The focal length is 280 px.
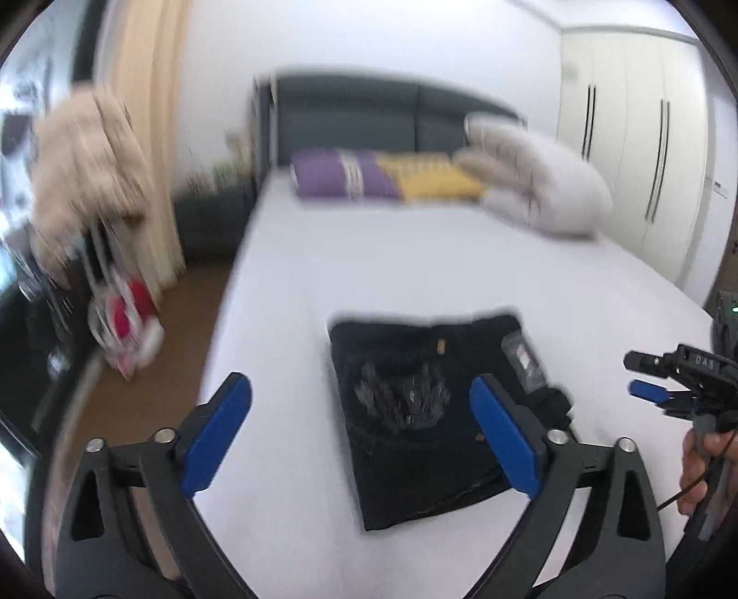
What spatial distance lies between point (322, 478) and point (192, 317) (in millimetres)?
1280

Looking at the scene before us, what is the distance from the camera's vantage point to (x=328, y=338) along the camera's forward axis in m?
0.39

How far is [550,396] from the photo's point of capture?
26.4 cm

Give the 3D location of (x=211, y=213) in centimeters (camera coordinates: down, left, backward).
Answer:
(-49.8, 84.0, -143.6)

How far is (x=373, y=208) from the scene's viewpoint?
0.99m

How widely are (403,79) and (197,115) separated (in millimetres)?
1305

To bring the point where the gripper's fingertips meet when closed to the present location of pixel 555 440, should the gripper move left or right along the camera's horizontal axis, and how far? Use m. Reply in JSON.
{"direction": "right", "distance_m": 0.062}

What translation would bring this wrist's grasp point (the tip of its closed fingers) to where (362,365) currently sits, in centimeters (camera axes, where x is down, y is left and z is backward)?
(3.1, -0.3, -15.8)

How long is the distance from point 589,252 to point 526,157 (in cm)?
43.9

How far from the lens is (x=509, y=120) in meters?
1.64

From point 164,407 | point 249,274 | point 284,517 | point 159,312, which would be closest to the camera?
point 284,517

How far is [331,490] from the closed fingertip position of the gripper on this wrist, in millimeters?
156

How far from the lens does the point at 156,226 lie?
1.13 meters

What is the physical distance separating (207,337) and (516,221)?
137.3cm

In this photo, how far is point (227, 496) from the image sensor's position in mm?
193

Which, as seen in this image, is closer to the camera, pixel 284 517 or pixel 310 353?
pixel 284 517

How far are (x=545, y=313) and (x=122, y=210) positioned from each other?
1213 mm

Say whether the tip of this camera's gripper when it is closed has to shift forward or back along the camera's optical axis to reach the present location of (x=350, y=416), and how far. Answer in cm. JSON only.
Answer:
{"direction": "forward", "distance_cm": 11.8}

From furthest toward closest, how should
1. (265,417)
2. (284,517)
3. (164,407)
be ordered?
(164,407)
(265,417)
(284,517)

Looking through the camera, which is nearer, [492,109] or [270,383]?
[270,383]

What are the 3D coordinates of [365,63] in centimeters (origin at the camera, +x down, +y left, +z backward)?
(-147.8, -3.7, -134.6)

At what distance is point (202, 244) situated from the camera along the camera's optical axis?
1522 mm

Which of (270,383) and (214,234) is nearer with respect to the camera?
(270,383)

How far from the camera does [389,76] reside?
4.647ft

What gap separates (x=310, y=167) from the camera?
3.433 feet

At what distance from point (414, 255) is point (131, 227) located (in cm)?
98.5

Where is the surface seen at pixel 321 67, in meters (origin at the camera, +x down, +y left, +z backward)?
(-1.407, 0.229, -1.310)
